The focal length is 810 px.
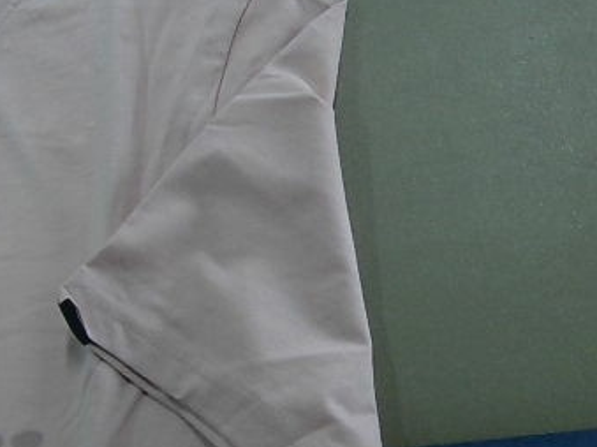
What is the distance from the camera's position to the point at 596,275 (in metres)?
0.30

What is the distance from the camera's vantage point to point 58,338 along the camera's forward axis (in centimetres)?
32.7

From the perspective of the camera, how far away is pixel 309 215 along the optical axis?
315 millimetres

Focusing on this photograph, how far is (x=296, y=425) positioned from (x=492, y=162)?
128 millimetres

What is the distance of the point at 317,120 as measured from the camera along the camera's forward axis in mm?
329

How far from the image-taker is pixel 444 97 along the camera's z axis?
336 mm

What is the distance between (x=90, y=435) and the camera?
30.9cm

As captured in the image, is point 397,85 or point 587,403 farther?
point 397,85

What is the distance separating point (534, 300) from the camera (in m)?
0.30

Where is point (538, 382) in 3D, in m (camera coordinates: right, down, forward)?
(0.084, 0.056, 0.288)

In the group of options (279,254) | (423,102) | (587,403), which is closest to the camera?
(587,403)

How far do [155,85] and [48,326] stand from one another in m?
0.12

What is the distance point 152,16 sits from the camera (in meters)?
0.38

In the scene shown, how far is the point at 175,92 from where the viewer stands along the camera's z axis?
14.17 inches

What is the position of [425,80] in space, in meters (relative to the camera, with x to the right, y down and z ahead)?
(0.053, -0.060, 0.341)

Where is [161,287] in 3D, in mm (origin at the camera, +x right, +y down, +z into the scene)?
(-54, 25, 320)

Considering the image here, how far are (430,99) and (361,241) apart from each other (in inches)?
2.68

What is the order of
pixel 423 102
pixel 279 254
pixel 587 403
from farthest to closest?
pixel 423 102 > pixel 279 254 > pixel 587 403

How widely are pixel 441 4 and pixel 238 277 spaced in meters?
0.15

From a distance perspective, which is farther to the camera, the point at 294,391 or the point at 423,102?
the point at 423,102

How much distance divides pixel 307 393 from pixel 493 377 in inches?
2.64

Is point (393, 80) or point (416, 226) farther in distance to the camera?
point (393, 80)
